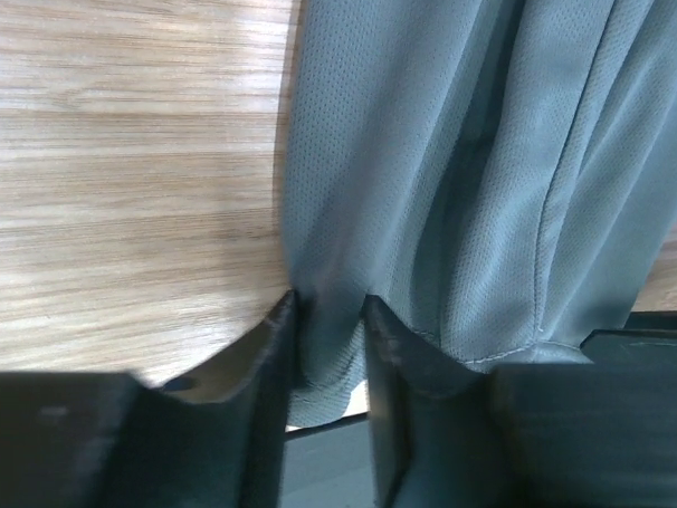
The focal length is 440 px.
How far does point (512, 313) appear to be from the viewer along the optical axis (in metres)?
0.16

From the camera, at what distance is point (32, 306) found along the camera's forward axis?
12.1 centimetres

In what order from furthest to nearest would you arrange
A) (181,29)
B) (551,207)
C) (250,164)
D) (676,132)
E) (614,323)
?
1. (614,323)
2. (676,132)
3. (551,207)
4. (250,164)
5. (181,29)

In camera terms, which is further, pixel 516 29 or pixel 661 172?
pixel 661 172

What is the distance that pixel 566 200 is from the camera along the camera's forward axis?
6.10 inches

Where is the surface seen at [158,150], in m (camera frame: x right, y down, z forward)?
(-0.047, -0.027, 0.115)

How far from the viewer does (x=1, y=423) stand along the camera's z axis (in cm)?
3.2

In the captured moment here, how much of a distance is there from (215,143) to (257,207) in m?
0.02

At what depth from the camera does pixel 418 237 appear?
15.0cm

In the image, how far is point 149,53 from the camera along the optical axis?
10.4 centimetres

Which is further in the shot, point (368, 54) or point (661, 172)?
point (661, 172)

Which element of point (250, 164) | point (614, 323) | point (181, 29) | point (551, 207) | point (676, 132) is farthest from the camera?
point (614, 323)

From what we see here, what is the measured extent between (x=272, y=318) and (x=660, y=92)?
155mm

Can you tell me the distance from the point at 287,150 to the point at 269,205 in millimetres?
18

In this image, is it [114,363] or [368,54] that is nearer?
[368,54]

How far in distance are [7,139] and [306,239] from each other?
7.9 centimetres

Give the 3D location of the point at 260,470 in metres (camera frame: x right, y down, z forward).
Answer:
(-0.013, 0.036, 0.073)

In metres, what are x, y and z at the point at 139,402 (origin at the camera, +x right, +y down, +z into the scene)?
(-0.016, 0.012, 0.034)

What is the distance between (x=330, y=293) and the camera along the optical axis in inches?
5.35

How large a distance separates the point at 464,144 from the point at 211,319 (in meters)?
0.10

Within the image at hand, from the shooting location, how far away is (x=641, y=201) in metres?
0.18

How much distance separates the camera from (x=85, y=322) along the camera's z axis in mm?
129

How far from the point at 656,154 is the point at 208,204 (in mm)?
178
